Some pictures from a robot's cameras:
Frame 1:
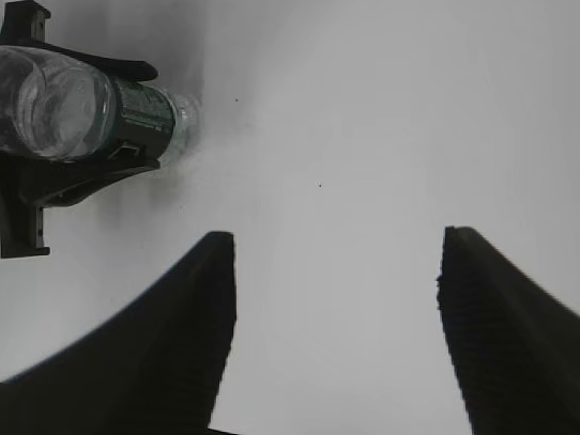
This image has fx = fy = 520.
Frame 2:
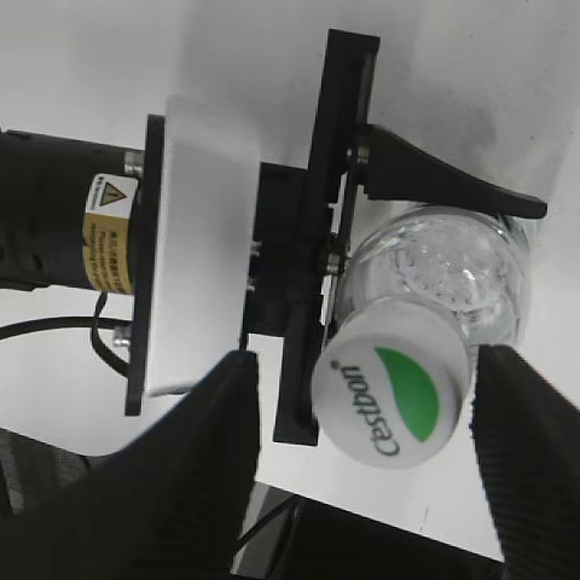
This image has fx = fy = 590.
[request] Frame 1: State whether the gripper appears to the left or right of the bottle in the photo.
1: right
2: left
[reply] 1
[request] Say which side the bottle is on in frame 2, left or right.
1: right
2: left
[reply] 1
